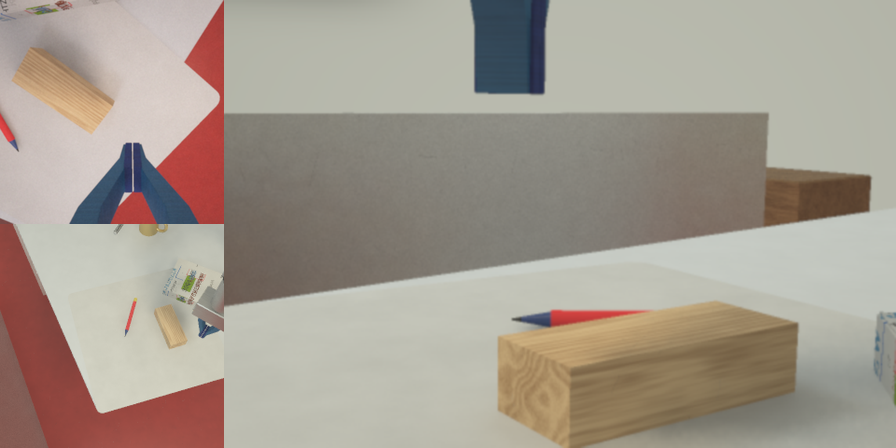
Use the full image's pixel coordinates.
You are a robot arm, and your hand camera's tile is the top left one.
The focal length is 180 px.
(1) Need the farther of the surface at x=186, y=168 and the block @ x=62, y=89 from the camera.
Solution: surface at x=186, y=168
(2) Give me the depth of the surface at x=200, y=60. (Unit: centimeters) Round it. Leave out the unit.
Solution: 110
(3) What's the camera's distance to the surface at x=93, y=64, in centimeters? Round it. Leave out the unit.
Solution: 26
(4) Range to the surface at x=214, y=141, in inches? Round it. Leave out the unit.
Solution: 49
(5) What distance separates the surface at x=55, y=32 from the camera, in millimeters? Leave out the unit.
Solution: 249
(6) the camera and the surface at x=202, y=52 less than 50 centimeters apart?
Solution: Nope.
